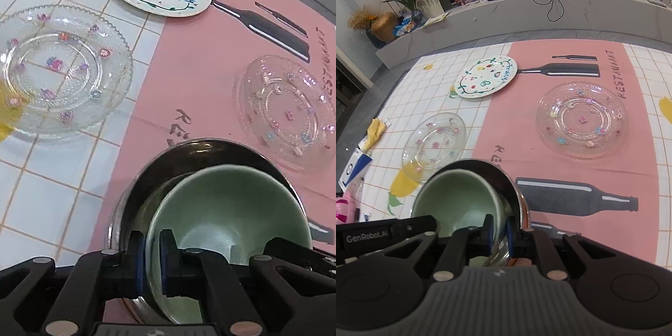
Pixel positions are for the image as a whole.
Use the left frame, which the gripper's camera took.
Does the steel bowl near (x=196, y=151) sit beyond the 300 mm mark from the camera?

No

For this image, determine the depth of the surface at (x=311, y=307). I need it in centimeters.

I'd estimate 6 cm.

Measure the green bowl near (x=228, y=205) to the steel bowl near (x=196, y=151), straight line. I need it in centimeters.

Around 4 cm.

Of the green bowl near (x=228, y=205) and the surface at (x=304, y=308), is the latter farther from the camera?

No

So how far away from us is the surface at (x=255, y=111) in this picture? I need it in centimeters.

About 33 cm.

